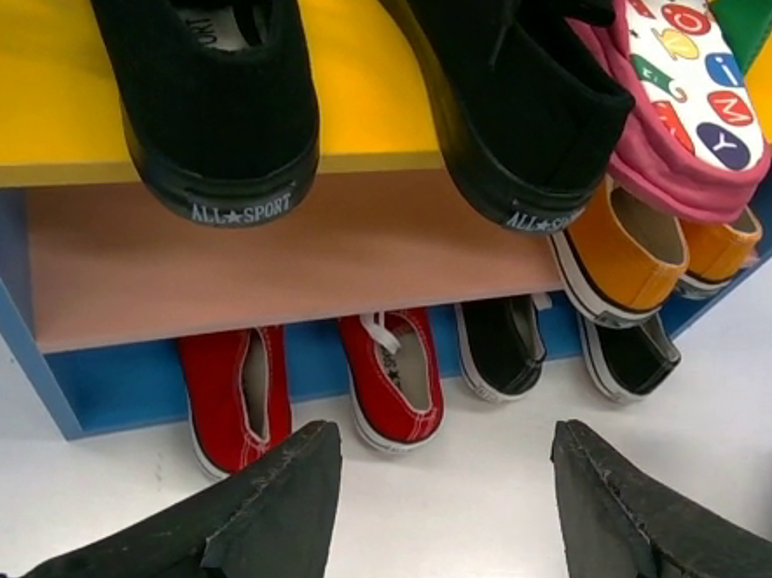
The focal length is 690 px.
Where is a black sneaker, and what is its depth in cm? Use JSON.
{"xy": [182, 32], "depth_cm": 19.3}
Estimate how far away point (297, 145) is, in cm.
23.0
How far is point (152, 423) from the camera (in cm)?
47.1
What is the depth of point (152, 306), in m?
0.367
